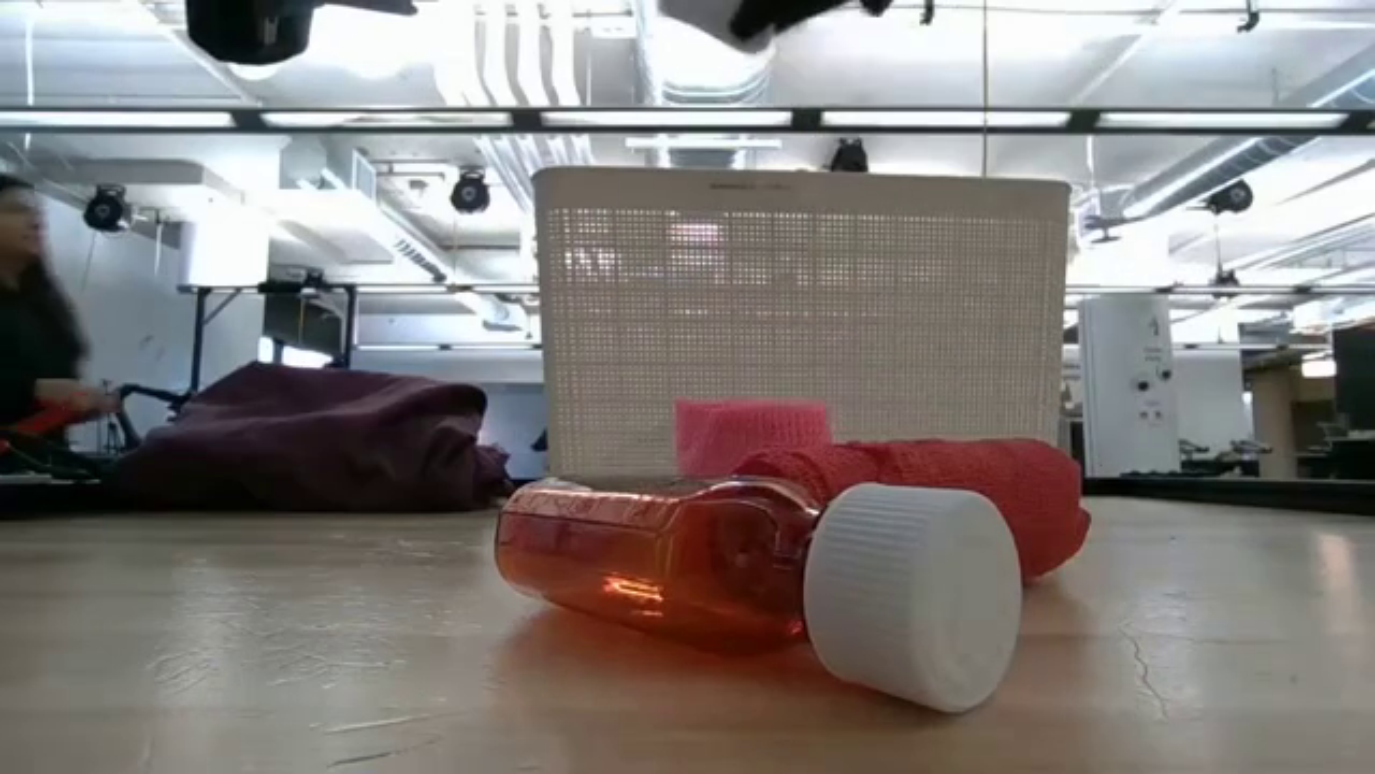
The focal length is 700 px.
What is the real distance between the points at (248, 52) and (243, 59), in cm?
0.5
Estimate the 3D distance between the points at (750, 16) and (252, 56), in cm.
27.5
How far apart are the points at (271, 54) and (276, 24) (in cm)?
2.9
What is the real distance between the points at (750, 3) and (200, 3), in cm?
28.4
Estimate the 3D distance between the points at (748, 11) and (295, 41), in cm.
26.5
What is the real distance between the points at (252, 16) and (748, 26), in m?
0.271
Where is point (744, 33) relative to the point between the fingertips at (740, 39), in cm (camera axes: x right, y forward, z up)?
0.2, -0.9, -0.1
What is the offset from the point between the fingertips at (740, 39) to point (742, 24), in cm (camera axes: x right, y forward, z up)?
0.0, -1.0, 0.3
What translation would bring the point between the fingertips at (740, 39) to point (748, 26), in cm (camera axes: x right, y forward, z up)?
0.4, -1.1, 0.2
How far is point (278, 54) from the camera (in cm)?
40.2
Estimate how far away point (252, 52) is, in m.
0.384
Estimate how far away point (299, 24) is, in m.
0.408
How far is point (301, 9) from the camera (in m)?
0.403
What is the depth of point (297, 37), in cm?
41.3
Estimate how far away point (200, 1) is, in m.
0.356
